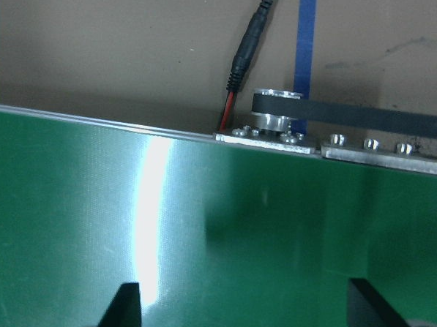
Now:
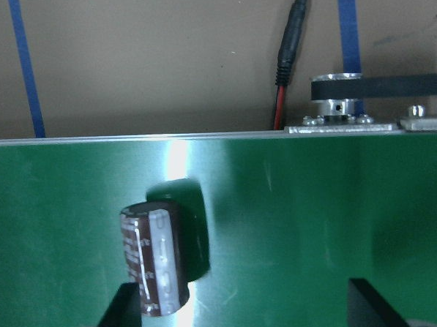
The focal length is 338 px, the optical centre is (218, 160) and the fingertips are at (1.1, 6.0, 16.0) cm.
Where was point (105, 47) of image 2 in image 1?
[69, 21]
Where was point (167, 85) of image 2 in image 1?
[124, 71]
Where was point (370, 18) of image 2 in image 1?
[326, 41]
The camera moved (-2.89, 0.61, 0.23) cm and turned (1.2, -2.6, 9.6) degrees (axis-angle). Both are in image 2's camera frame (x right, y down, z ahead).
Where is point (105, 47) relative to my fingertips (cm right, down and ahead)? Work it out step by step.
Match in image 1: (69, 21)
Lens distortion: small
Without the rotation = (69, 21) rotated by (-1.2, 2.6, -9.6) degrees = (68, 57)
Disparity in x = 68 − 105 = -37 px
Pixels from centre = 68 − 218 = -150 px
Depth = (focal length × move right − pixels from centre × move ahead) ÷ disparity = (338 × (-2.89) − (-150) × 0.23) ÷ (-37) = (-976.82 − (-34.5)) ÷ (-37) = -942.32 ÷ (-37) = 25.5 cm
Right of the camera = (x − centre x) × depth ÷ focal length = (105 − 218) × 25.5 ÷ 338 = -8.5 cm
Down from the camera = (y − centre y) × depth ÷ focal length = (47 − 160) × 25.5 ÷ 338 = -8.5 cm
Offset = (right, down, depth) − fingertips = (-8.5, -8.5, 25.5) − (1.1, 6.0, 16.0) = (-9.6, -14.5, 9.5) cm
If I closed now, would that point be between the fingertips? no
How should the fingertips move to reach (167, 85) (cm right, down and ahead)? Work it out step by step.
Match in image 1: (124, 71)
Lens distortion: small
Without the rotation = (124, 71) rotated by (-1.2, 2.6, -9.6) degrees = (128, 95)
Disparity in x = 128 − 167 = -39 px
Pixels from centre = 128 − 218 = -90 px
Depth = (focal length × move right − pixels from centre × move ahead) ÷ disparity = (338 × (-2.89) − (-90) × 0.23) ÷ (-39) = (-976.82 − (-20.7)) ÷ (-39) = -956.12 ÷ (-39) = 24.5 cm
Right of the camera = (x − centre x) × depth ÷ focal length = (167 − 218) × 24.5 ÷ 338 = -3.7 cm
Down from the camera = (y − centre y) × depth ÷ focal length = (85 − 160) × 24.5 ÷ 338 = -5.4 cm
Offset = (right, down, depth) − fingertips = (-3.7, -5.4, 24.5) − (1.1, 6.0, 16.0) = (-4.8, -11.4, 8.5) cm
If I closed now, would that point be between the fingertips? no
